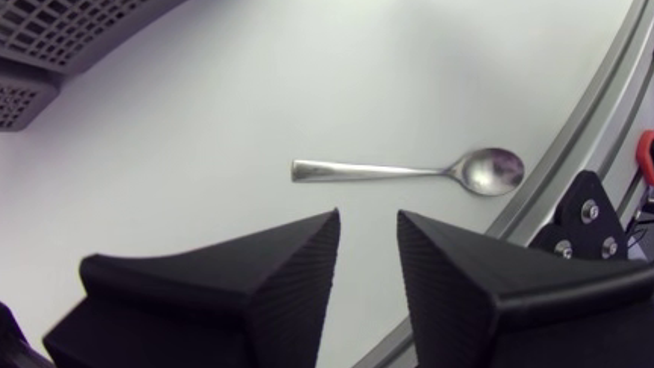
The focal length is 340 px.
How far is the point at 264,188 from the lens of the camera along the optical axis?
0.177 m

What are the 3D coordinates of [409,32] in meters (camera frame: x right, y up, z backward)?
(0.045, 0.084, -0.174)

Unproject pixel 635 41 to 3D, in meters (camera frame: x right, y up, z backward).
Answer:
(0.241, 0.102, -0.170)

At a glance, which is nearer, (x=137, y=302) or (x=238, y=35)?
(x=137, y=302)

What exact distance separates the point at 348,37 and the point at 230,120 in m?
0.076

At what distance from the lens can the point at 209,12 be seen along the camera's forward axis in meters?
0.159

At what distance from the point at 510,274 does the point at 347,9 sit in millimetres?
164

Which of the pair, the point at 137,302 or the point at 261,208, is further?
the point at 261,208

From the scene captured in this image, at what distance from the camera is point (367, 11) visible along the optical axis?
0.556 feet

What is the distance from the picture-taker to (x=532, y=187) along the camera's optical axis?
0.188m

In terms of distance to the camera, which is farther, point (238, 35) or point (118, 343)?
point (238, 35)

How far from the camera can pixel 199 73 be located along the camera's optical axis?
16.3 cm

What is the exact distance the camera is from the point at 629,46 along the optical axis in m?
0.175

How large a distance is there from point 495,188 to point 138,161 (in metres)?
0.201

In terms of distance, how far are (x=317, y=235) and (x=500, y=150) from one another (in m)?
0.140

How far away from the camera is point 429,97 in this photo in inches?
7.13

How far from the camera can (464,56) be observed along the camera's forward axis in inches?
7.11
